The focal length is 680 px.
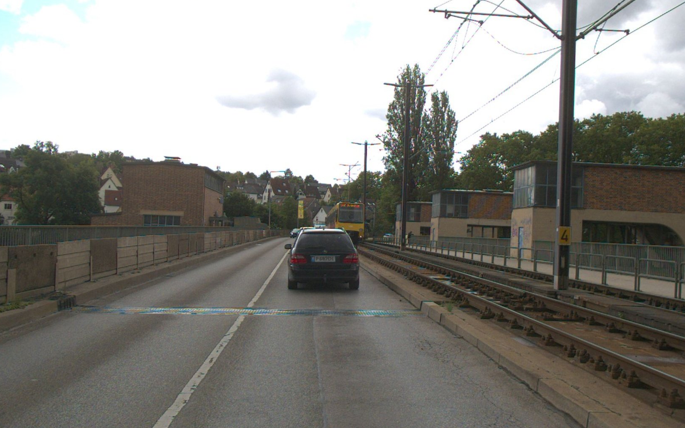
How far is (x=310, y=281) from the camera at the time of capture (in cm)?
1571

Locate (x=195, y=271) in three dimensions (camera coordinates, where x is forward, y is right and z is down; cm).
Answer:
(2204, -476, 179)

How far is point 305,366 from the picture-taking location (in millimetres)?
7458

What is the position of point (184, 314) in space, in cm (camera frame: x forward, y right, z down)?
(1128, -263, 160)

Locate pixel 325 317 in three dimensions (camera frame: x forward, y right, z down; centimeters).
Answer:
(1132, -28, 165)

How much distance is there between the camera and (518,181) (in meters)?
41.7

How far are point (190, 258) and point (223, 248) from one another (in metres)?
12.0

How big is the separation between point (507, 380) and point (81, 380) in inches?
161

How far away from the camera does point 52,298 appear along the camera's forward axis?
1149 centimetres

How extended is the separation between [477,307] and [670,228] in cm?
3060

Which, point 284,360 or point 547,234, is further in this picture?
point 547,234

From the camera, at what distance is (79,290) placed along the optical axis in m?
13.0

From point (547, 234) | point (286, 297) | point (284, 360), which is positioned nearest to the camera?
point (284, 360)

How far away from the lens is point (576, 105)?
49.8ft

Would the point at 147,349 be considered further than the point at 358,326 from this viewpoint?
No

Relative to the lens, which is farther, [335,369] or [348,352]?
[348,352]

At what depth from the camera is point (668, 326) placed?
10.2 m

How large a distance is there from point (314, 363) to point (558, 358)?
263 centimetres

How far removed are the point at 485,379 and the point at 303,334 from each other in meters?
3.36

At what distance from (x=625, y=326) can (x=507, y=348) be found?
3.44 m

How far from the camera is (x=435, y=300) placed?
13.1 metres

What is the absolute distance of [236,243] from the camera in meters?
47.0

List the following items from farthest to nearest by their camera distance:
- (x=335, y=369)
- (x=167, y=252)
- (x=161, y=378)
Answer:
(x=167, y=252) > (x=335, y=369) > (x=161, y=378)
